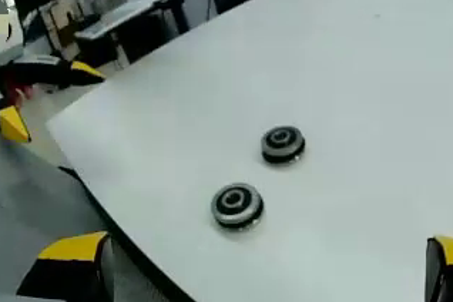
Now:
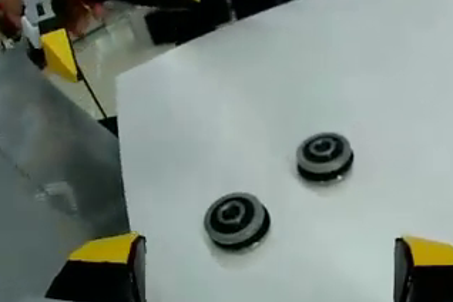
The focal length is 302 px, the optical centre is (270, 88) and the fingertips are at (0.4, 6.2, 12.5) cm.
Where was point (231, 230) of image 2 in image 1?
[235, 212]
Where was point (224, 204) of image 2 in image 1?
[226, 193]
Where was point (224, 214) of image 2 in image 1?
[227, 200]
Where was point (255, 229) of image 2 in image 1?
[254, 210]
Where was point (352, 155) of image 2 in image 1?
[304, 140]
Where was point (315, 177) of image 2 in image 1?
[278, 160]
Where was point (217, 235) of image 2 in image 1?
[223, 217]
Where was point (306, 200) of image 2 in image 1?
[279, 179]
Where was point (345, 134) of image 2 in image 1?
[295, 125]
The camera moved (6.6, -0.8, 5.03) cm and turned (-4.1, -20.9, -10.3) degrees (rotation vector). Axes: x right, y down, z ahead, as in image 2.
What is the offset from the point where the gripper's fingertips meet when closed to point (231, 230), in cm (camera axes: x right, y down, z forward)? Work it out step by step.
Same point in image 1: (235, 212)
Lens distortion: large, but it has little effect on this depth
Corrected for the turn = (235, 212) rotated by (4.1, 20.9, 10.3) degrees = (326, 190)
Shift in x = 326 - 231 = 95 px
Pixels from centre = 326 - 270 = 56 px
Depth = (focal length * move right - pixels from centre * move ahead) / shift = (302 * 6.6 - 56 * 5.03) / 95 = (1993.2 - 281.68) / 95 = 1711.52 / 95 = 18.0 cm
Right of the camera ~ -2.6 cm
Down from the camera ~ 9.2 cm
Offset = (right, down, depth) - fingertips = (-2.6, 9.2, 18.0) - (0.4, 6.2, 12.5) = (-3.0, 3.0, 5.5) cm
Between the fingers? no
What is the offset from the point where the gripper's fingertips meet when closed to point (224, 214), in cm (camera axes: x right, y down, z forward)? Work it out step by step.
Same point in image 1: (227, 200)
Lens distortion: large, but it has little effect on this depth
Corrected for the turn = (227, 200) rotated by (4.1, 20.9, 10.3) degrees = (320, 177)
Shift in x = 320 - 224 = 96 px
Pixels from centre = 320 - 270 = 50 px
Depth = (focal length * move right - pixels from centre * move ahead) / shift = (302 * 6.6 - 50 * 5.03) / 96 = (1993.2 - 251.5) / 96 = 1741.7 / 96 = 18.1 cm
Right of the camera ~ -3.0 cm
Down from the camera ~ 8.1 cm
Offset = (right, down, depth) - fingertips = (-3.0, 8.1, 18.1) - (0.4, 6.2, 12.5) = (-3.4, 1.9, 5.6) cm
Between the fingers? no
